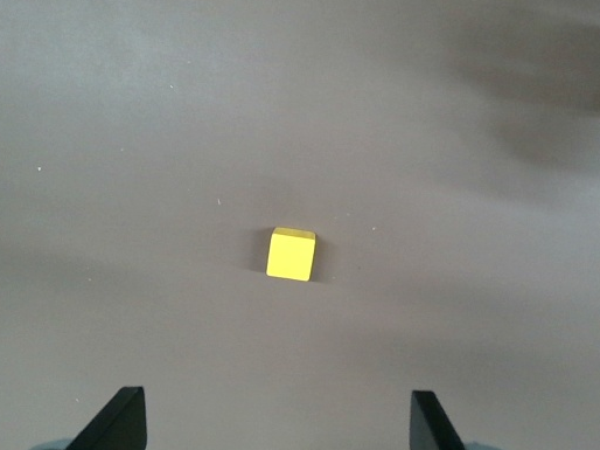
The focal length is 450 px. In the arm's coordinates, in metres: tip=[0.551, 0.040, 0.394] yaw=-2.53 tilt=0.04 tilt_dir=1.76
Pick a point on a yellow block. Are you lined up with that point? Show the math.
Yellow block: at (292, 246)
Going straight down, the gripper lands at: (304, 242)
Error right in the image ~ -0.015 m
Error up in the image ~ -0.003 m
Image right, in the arm's axes = (cos(yaw), sin(yaw)) = (cos(-2.53), sin(-2.53)) = (-0.819, -0.574)
Image up, in the arm's axes = (-sin(yaw), cos(yaw)) = (0.574, -0.819)
Move = error right * image right + error up * image up = -0.015 * (-0.819, -0.574) + (-0.003) * (0.574, -0.819) = (0.011, 0.011) m
Target = tip + move = (0.551, 0.040) + (0.011, 0.011) = (0.562, 0.051) m
Distance to move = sqrt(0.011**2 + 0.011**2) = 0.016 m
Lined up (within 0.02 m)? 0.016 < 0.02, so yes
